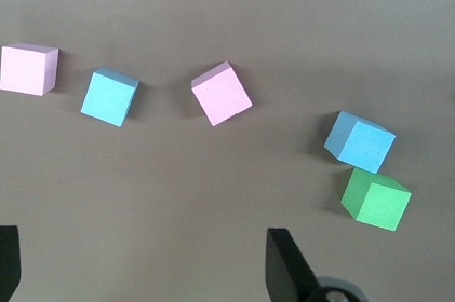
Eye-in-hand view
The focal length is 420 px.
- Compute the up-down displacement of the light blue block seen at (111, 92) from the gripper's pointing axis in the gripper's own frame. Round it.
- up 3 centimeters
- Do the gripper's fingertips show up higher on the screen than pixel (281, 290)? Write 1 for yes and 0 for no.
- 1
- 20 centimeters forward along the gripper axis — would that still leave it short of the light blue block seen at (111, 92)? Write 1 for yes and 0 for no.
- 1
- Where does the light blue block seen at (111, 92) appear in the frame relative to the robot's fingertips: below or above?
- above
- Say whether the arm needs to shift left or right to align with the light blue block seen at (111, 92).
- left
